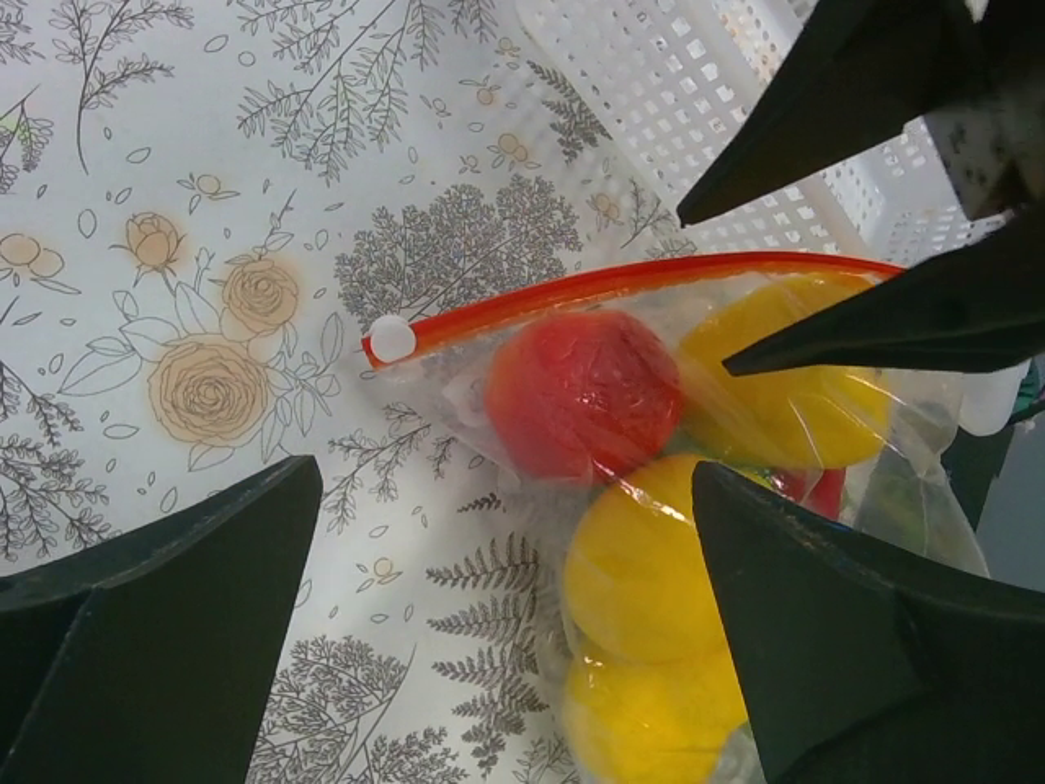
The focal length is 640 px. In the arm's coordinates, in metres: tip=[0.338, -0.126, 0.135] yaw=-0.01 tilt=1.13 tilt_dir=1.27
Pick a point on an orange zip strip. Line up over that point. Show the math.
Orange zip strip: at (510, 309)
Spot straight below the gripper: (347, 487)
Offset right in the image ≈ 0.041 m
Offset up in the image ≈ 0.064 m
Image right, in the arm's axes = (cos(yaw), sin(yaw)) = (cos(-0.01), sin(-0.01)) = (1.000, -0.010)
Image up, in the arm's axes = (-sin(yaw), cos(yaw)) = (0.010, 1.000)
Move = offset right × image right + offset up × image up = 0.041 × (1.000, -0.010) + 0.064 × (0.010, 1.000) = (0.042, 0.064) m
Target = tip + move = (0.338, -0.126) + (0.042, 0.064) = (0.380, -0.062) m
Length of the move = √(0.042² + 0.064²) = 0.077 m
Lined up already (within 0.02 m)? 0.077 ≥ 0.02, so no
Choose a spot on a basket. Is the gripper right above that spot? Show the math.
Basket: at (673, 72)
Spot straight below the gripper: (347, 487)
Offset right in the image ≈ 0.113 m
Offset up in the image ≈ 0.181 m
Image right, in the arm's axes = (cos(yaw), sin(yaw)) = (cos(-0.01), sin(-0.01)) = (1.000, -0.010)
Image up, in the arm's axes = (-sin(yaw), cos(yaw)) = (0.010, 1.000)
Move = offset right × image right + offset up × image up = 0.113 × (1.000, -0.010) + 0.181 × (0.010, 1.000) = (0.115, 0.180) m
Target = tip + move = (0.338, -0.126) + (0.115, 0.180) = (0.453, 0.054) m
Length of the move = √(0.115² + 0.180²) = 0.214 m
Lined up (within 0.02 m)? 0.214 ≥ 0.02, so no
